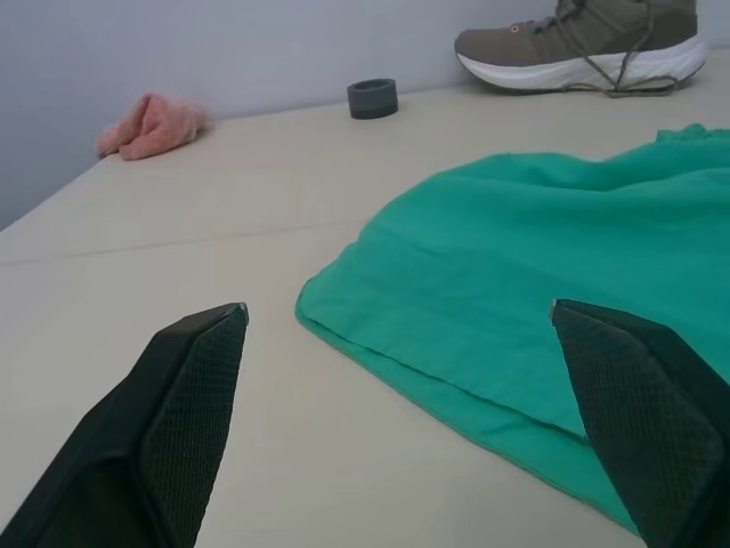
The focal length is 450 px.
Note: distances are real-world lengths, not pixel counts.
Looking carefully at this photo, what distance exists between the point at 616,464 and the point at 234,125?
65.7 centimetres

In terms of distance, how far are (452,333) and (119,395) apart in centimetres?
17.6

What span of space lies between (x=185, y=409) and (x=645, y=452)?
7.2cm

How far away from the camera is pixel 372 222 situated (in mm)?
294

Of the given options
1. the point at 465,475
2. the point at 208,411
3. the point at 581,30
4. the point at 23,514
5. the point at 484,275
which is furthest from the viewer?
the point at 581,30

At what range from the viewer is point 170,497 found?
64 mm

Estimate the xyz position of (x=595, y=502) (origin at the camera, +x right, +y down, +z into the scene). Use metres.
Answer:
(0.075, 0.074, 0.146)

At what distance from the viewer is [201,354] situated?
0.076m

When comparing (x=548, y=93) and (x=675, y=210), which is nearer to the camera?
(x=675, y=210)

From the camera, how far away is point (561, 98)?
522mm

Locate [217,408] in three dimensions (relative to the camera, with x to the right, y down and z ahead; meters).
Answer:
(-0.027, 0.024, 0.083)

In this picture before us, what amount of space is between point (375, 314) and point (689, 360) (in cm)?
18.2

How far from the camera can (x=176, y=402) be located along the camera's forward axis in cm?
6.6

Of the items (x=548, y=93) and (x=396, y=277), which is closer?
(x=396, y=277)

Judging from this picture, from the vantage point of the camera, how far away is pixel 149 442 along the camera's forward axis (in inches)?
2.33

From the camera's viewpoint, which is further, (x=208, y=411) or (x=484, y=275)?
(x=484, y=275)

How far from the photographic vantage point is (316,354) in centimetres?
23.3

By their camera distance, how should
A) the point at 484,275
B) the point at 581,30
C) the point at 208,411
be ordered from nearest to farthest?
the point at 208,411 < the point at 484,275 < the point at 581,30

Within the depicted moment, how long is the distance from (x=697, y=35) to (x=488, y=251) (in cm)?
44.1

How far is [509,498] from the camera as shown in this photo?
0.507 ft

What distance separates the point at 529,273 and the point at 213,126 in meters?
0.561

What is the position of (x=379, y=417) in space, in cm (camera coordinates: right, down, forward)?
(0.6, 6.1, 19.5)

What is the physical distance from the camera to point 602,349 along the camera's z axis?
8.2 cm
